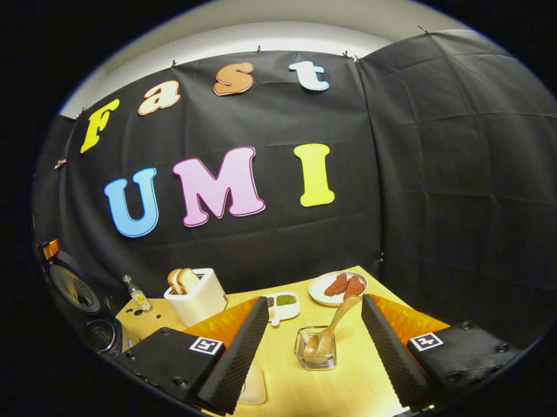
From where the picture was taken, the wooden spoon near (344, 308) is about 28.6 centimetres away.
The 3D distance between the wooden spoon near (344, 308) and pixel (445, 221) comes to 68.9 centimetres.
Of the compartment dish near (285, 305) and the white toaster near (197, 297), the more remote from the camera is the compartment dish.
From the look of it, pixel (279, 228) is 82.1 centimetres from the camera.
From the lens, pixel (287, 324) is about 45.6 centimetres away.
Comparing pixel (295, 276) with pixel (302, 295), the object at greater depth is pixel (295, 276).
From where the picture was taken, pixel (314, 312) is about 48.7 centimetres away.
